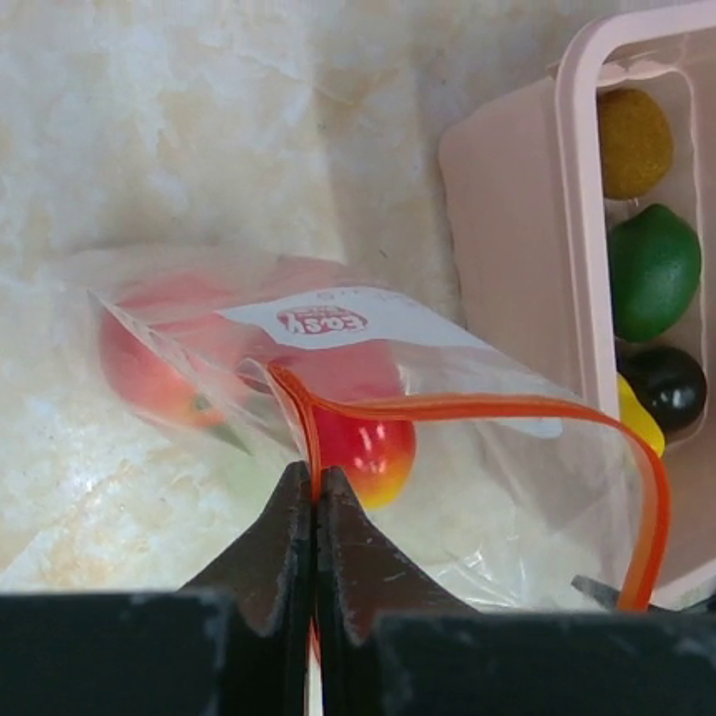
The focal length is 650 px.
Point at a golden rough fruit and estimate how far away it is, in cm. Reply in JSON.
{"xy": [632, 123], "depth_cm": 39.8}
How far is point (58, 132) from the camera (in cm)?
32.1
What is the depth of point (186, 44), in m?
0.34
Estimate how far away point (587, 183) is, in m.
0.27
